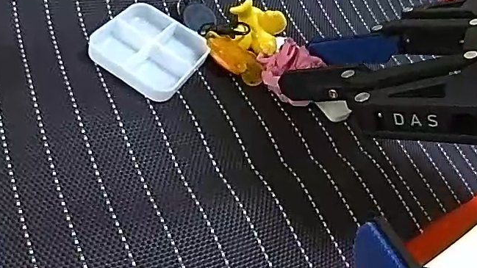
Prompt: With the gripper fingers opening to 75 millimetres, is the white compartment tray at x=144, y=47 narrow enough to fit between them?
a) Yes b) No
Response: a)

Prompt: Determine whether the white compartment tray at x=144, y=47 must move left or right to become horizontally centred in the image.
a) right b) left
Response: a)

